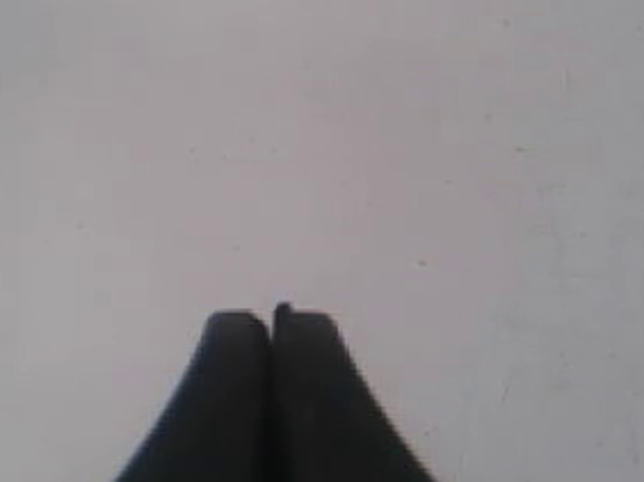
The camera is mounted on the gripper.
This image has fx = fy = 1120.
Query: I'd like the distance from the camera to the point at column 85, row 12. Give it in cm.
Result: 37.4 centimeters.
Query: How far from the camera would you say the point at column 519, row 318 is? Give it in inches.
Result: 12.6 inches.
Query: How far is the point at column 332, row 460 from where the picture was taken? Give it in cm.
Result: 8.8 centimeters.
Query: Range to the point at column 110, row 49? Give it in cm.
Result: 36.4 centimeters.
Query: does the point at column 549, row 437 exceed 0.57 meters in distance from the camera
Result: Nope.
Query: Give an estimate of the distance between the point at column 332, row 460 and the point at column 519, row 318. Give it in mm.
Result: 239 millimeters.
